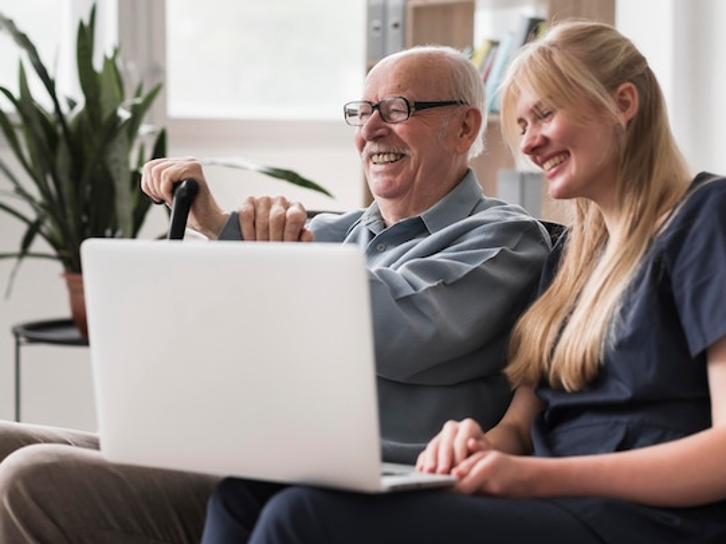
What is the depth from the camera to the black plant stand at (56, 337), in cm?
346.1
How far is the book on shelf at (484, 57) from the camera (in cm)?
429.3
